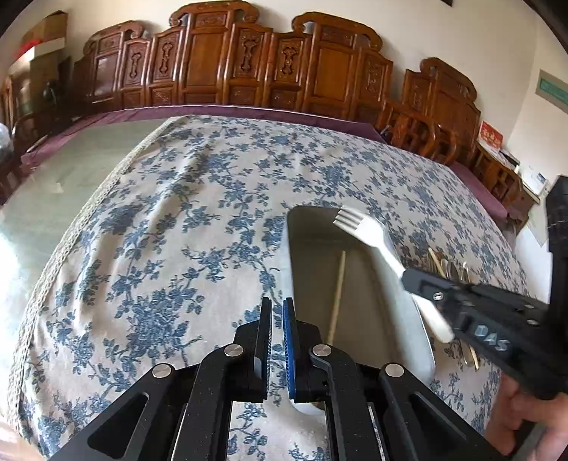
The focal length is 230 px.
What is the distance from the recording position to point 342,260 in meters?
0.28

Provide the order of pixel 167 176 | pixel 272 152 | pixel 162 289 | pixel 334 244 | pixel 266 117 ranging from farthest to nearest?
pixel 266 117
pixel 272 152
pixel 167 176
pixel 334 244
pixel 162 289

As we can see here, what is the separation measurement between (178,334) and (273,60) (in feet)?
4.34

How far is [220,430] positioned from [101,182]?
1.498 ft

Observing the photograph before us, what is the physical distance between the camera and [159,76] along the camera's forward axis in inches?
39.21

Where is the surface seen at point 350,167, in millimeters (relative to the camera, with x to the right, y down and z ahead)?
(147, -141, 488)

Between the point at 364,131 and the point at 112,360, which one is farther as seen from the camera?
the point at 364,131

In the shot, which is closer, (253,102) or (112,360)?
(112,360)

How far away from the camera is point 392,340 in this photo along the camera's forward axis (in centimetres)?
20.9

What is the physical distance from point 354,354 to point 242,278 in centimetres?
14.1

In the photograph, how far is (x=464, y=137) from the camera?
3.909ft

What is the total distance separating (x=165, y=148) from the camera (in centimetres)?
43.3

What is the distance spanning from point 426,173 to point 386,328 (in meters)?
0.56

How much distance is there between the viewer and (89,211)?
0.896ft

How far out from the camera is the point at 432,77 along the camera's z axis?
1013mm

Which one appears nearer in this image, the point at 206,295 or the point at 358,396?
the point at 358,396

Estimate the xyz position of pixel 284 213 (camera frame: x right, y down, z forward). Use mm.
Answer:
(0, -24, 331)

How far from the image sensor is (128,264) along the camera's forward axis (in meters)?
0.23

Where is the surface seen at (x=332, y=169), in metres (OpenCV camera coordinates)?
(0.099, -0.126, 0.462)

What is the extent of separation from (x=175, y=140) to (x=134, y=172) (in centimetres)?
14.6

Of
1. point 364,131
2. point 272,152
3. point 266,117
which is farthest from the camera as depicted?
point 364,131

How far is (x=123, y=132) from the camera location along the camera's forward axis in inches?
19.66

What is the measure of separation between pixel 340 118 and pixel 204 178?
1099mm
